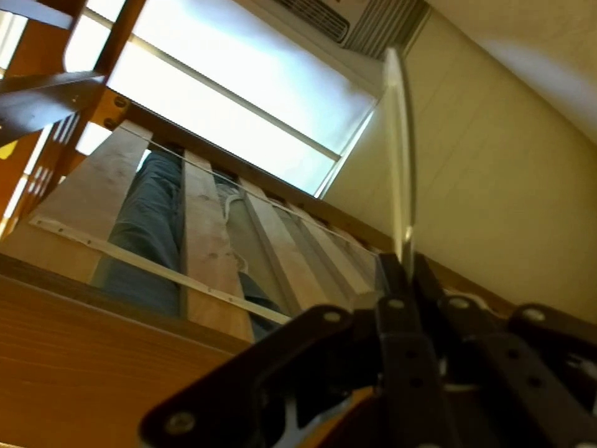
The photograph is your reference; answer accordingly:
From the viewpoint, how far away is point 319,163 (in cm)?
152.4

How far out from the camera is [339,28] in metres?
1.370

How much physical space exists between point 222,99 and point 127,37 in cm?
29.9

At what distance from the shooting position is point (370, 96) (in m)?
1.470

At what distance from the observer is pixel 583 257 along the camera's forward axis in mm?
1839

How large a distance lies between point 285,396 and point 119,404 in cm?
21.9

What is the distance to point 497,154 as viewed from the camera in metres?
1.627

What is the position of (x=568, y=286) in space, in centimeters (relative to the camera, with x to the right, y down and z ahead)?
(114.1, 26.5, 187.2)

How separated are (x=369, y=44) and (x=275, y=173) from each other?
0.500 m

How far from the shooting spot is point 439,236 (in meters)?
1.690

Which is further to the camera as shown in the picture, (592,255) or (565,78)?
(592,255)

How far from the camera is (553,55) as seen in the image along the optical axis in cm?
116.6

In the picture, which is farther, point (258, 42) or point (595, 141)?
point (595, 141)

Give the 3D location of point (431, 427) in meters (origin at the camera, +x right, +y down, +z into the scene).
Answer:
(0.022, 0.033, 0.073)

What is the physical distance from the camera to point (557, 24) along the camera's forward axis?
102.1 cm

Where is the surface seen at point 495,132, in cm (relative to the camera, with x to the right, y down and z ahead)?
(70.7, -32.7, 160.2)

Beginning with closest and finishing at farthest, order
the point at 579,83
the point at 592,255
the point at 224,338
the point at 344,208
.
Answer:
the point at 224,338, the point at 579,83, the point at 344,208, the point at 592,255

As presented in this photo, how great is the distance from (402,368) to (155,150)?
108.6 cm

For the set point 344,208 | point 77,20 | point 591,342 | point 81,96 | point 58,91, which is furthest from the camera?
point 344,208

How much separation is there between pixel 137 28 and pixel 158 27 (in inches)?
2.13

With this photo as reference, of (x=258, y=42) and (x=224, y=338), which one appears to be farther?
(x=258, y=42)

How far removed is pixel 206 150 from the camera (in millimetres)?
1325

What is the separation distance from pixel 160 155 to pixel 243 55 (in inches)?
17.48
